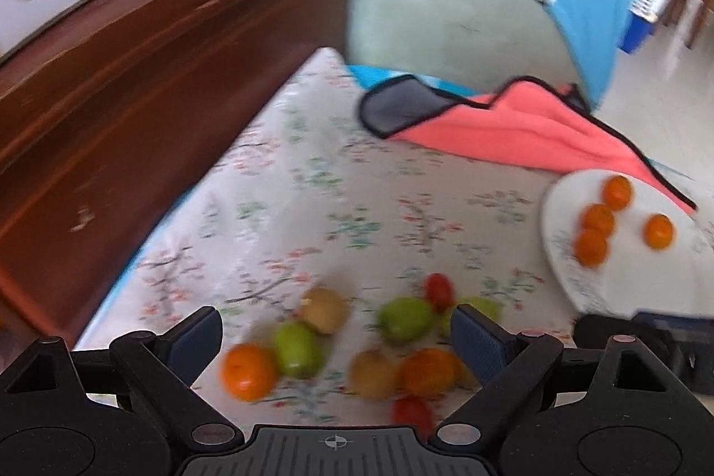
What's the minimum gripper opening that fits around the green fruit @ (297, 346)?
Somewhere near 2.7 centimeters.
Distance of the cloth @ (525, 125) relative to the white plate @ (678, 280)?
Close to 20.7 centimeters.
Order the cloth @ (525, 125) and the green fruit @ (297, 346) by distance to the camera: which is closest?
the green fruit
